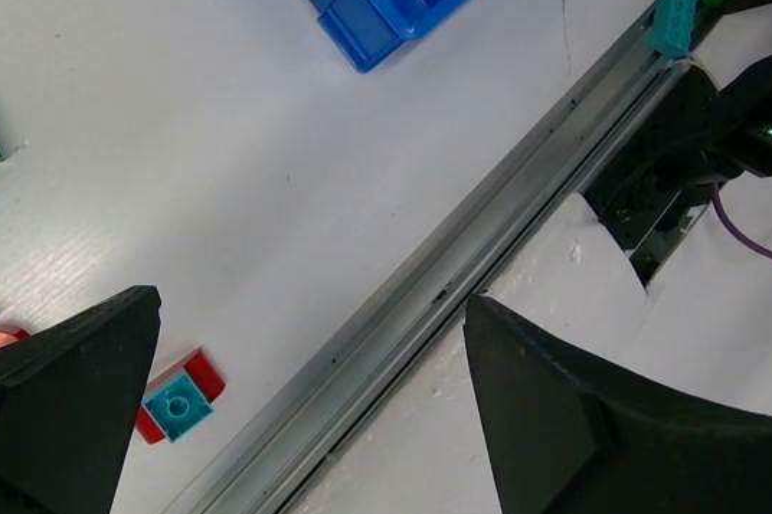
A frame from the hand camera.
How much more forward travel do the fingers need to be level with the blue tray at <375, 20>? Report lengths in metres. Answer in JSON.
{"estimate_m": 0.27}

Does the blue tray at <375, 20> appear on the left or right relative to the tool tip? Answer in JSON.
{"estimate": "right"}

